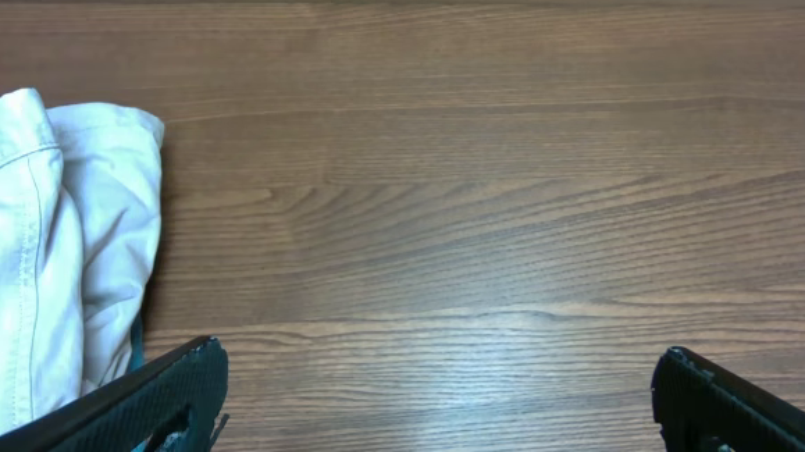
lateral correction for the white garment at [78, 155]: Left.
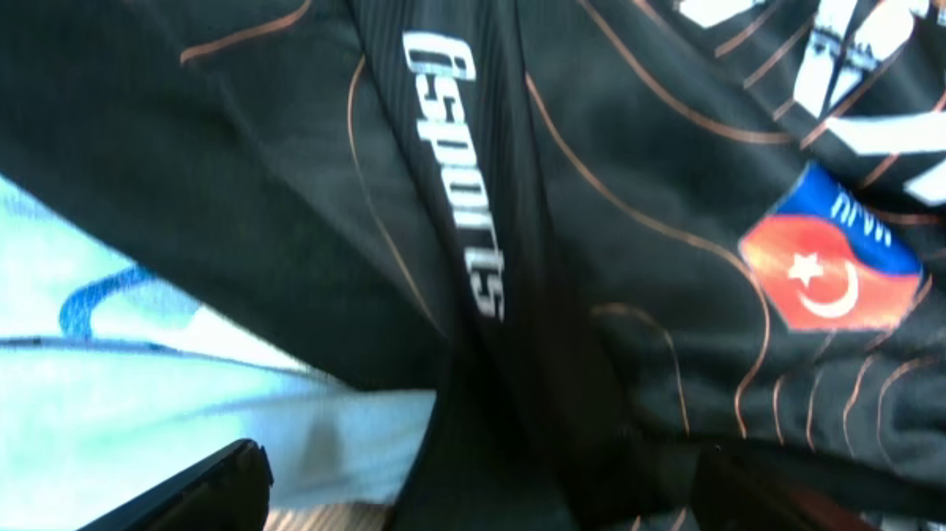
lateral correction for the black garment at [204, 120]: Left.
